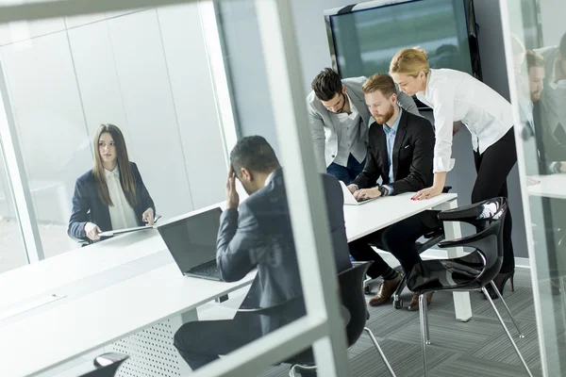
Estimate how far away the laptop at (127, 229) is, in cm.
163.0
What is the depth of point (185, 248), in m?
1.595
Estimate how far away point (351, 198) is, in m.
4.027
